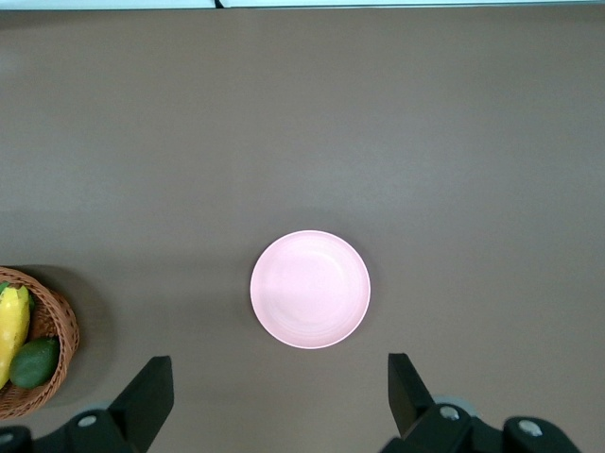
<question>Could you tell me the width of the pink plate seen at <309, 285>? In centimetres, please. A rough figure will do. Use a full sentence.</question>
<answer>In reality, the pink plate seen at <309, 285> is 20 cm wide.</answer>
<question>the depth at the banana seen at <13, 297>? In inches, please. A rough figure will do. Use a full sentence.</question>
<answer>From the viewpoint of this photo, the banana seen at <13, 297> is 22 in away.</answer>
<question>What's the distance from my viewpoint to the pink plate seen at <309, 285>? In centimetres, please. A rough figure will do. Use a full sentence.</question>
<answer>In this image, the depth of the pink plate seen at <309, 285> is roughly 62 cm.</answer>
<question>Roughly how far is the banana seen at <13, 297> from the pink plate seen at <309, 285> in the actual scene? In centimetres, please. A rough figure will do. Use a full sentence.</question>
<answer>The banana seen at <13, 297> and the pink plate seen at <309, 285> are 45 cm apart.</answer>
